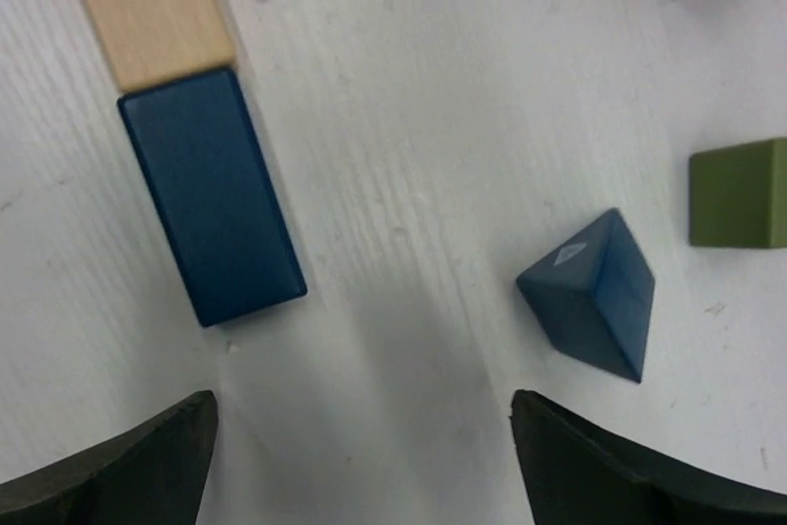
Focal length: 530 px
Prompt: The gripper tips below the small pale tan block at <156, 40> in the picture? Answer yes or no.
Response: Yes.

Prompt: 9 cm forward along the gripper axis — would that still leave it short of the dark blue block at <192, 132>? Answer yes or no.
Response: No.

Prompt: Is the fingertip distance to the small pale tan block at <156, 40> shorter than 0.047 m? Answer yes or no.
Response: No.

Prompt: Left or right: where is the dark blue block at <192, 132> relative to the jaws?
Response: Left.

